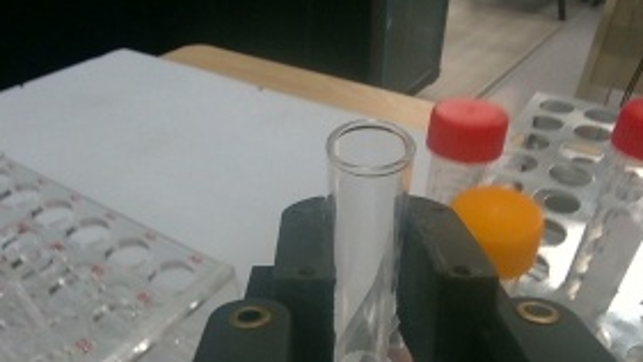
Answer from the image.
Q: Do you think the orange-capped tube near (499, 214) or the red cap near (470, 120) is closer to the camera?
(a) the orange-capped tube
(b) the red cap
A: (a) the orange-capped tube
Q: Let's figure out how wide the red cap near (470, 120) is.
(a) 4 centimeters
(b) 2 centimeters
(c) 15 centimeters
(d) 8 centimeters
A: (b) 2 centimeters
Q: How far is the red cap near (470, 120) away from the orange-capped tube near (499, 214)?
(a) 14 centimeters
(b) 7 centimeters
(c) 4 centimeters
A: (c) 4 centimeters
